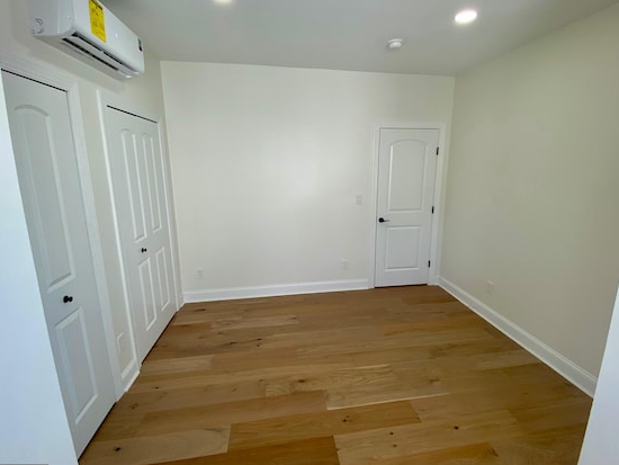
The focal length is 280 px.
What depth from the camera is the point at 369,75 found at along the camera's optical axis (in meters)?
2.99

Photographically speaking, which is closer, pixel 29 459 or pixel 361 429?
pixel 29 459

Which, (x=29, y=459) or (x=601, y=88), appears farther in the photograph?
(x=601, y=88)

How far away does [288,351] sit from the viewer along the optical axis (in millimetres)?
2424

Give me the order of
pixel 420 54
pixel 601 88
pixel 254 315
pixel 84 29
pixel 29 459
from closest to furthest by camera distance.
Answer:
pixel 29 459, pixel 84 29, pixel 601 88, pixel 420 54, pixel 254 315

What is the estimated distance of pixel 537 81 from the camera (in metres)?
2.12

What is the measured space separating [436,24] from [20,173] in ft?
8.50

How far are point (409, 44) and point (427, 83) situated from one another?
3.27ft

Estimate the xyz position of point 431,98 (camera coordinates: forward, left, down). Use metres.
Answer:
(3.14, -1.45, -1.59)

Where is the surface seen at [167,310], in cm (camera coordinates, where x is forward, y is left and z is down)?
(283, 141, 76)

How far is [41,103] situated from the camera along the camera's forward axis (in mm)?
1332

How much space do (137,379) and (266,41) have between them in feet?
9.31

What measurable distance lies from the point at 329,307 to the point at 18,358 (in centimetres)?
261

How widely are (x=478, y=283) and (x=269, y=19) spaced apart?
3114 mm

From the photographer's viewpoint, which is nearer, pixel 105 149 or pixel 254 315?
pixel 105 149

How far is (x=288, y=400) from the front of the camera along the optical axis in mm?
1927

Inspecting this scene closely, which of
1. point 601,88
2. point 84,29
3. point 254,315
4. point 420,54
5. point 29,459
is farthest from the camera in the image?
point 254,315

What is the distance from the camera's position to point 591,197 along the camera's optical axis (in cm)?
180

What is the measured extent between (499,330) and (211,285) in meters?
3.08

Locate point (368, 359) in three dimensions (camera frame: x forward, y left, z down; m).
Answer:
(2.29, -0.49, 1.04)

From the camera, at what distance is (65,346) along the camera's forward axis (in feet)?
4.90

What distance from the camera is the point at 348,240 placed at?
3.42 m

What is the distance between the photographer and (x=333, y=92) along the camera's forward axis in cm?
300
